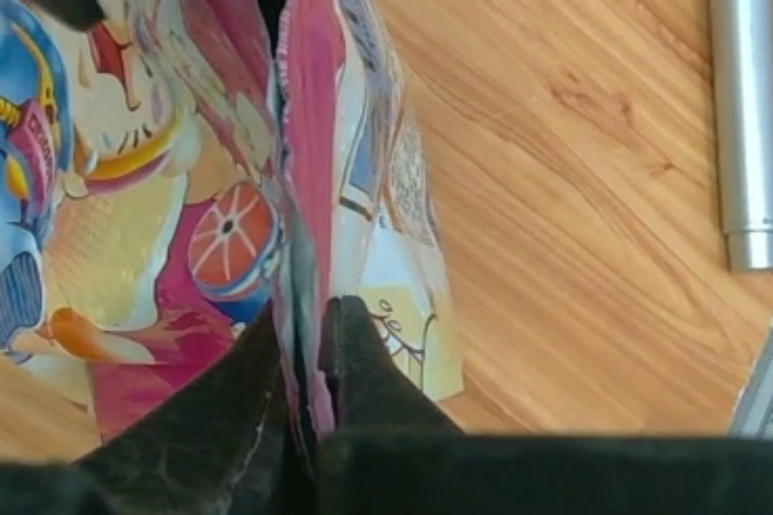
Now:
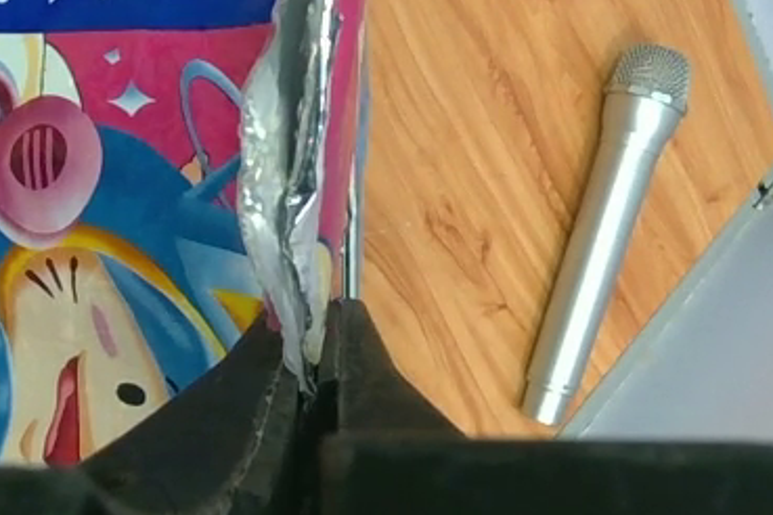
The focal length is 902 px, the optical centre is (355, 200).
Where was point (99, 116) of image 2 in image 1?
moved
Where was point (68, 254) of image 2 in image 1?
moved
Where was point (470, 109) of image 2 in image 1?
out of view
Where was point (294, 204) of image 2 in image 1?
moved
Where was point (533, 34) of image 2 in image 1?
out of view
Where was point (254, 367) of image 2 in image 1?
on the gripper
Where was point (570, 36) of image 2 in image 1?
out of view
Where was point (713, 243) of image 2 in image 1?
out of view
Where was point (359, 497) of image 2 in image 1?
on the gripper
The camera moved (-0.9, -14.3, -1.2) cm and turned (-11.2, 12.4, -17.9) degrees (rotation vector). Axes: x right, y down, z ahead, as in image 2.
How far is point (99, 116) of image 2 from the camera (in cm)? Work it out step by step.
Same point in image 1: it moved, so can't triangulate
Depth ≈ 18.0 cm
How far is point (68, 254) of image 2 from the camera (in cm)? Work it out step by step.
Same point in image 1: it moved, so can't triangulate
Depth ≈ 18.5 cm
